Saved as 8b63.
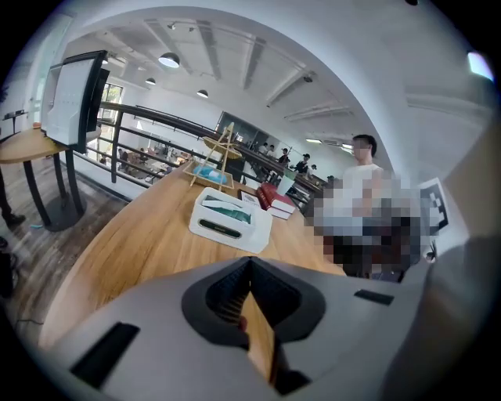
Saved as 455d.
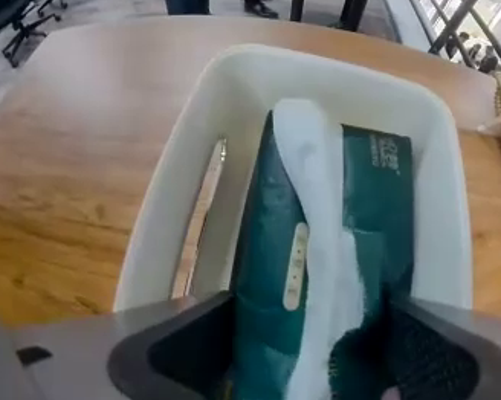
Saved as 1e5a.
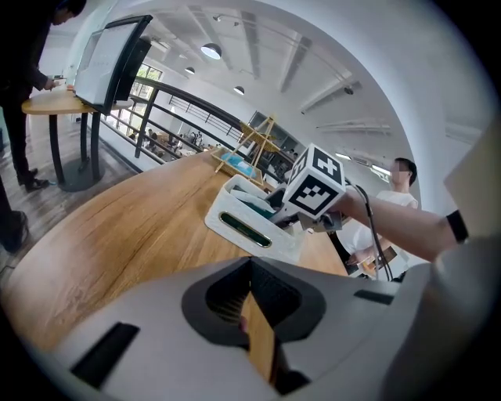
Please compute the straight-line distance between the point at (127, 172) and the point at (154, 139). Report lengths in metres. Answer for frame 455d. 0.04
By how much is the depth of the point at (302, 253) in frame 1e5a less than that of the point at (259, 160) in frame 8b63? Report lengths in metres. 0.66
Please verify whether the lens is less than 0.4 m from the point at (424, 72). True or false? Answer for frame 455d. true
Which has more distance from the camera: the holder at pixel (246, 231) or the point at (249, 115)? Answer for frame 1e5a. point at (249, 115)
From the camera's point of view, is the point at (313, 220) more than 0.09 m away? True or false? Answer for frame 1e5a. true
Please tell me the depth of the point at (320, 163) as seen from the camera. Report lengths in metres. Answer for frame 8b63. 5.16
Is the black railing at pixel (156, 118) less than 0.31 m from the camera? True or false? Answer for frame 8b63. false
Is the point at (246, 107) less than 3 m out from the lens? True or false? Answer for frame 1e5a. false
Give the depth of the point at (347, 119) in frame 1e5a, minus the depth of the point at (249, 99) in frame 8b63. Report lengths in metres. -1.38
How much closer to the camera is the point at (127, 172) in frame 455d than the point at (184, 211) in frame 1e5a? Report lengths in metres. 0.04
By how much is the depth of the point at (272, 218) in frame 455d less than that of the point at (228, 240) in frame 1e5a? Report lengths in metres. 0.16
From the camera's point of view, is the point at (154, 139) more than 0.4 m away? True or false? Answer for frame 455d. false
